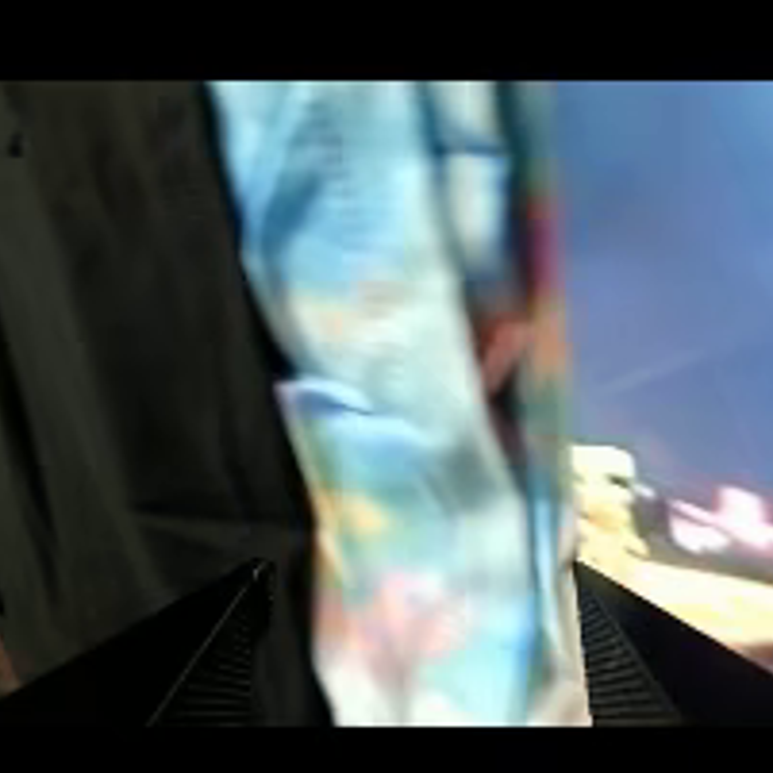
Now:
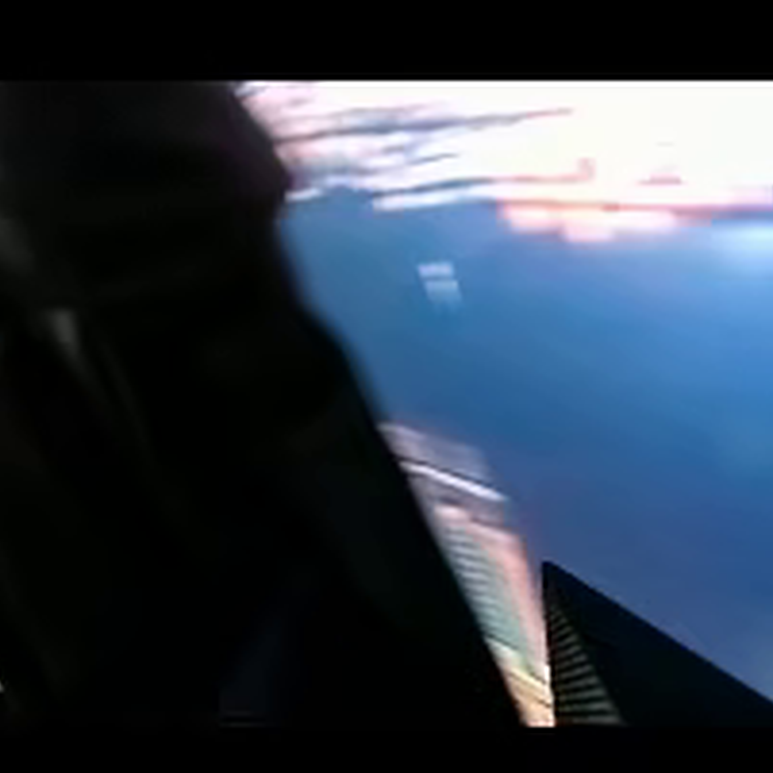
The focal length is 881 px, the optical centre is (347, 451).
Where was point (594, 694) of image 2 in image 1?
on the gripper
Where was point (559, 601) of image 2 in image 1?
on the gripper
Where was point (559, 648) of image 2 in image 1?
on the gripper
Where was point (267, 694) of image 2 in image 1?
on the gripper
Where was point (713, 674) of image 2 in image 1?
on the gripper
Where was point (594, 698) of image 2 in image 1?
on the gripper
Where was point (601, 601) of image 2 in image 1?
on the gripper
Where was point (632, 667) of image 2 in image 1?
on the gripper
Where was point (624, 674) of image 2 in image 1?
on the gripper
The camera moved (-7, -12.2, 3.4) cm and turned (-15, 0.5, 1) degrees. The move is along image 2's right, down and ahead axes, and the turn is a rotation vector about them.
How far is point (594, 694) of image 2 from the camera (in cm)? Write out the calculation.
Match in image 1: it moves with the camera, so can't triangulate
Estimated depth ≈ 13.3 cm
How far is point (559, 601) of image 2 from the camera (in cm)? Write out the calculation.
Match in image 1: it moves with the camera, so can't triangulate
Estimated depth ≈ 14.9 cm
